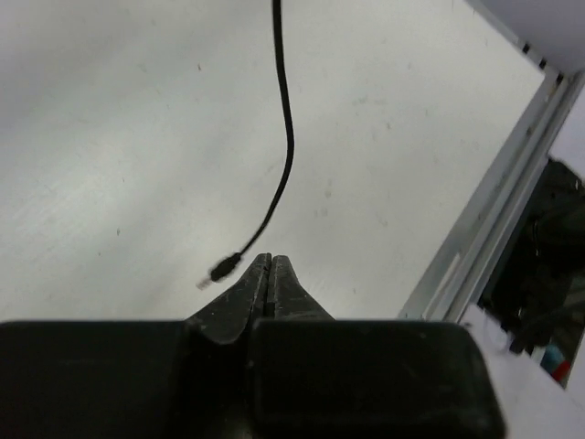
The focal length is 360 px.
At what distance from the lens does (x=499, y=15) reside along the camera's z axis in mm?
466

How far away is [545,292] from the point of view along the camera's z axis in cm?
33.3

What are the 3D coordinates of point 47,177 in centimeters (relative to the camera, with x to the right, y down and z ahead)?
(-16.2, -3.1, 24.2)

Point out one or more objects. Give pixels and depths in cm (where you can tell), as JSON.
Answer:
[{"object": "plug", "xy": [222, 269], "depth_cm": 25.9}, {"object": "cord", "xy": [290, 138]}]

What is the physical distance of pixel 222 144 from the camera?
286mm

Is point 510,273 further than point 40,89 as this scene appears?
Yes

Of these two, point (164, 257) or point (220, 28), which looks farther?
point (220, 28)

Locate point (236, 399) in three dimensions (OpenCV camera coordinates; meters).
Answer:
(-0.008, 0.030, 0.061)

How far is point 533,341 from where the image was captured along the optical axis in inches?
12.54

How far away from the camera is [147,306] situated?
0.779 ft

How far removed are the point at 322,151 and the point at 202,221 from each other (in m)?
0.12

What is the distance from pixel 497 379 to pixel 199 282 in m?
0.26

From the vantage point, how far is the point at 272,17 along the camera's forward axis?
33.6 centimetres

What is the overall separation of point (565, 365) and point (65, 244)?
16.82 inches

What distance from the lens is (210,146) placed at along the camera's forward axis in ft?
0.93

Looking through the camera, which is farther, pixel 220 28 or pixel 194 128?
pixel 220 28

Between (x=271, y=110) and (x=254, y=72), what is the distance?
0.04 m

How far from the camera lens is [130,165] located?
0.26m
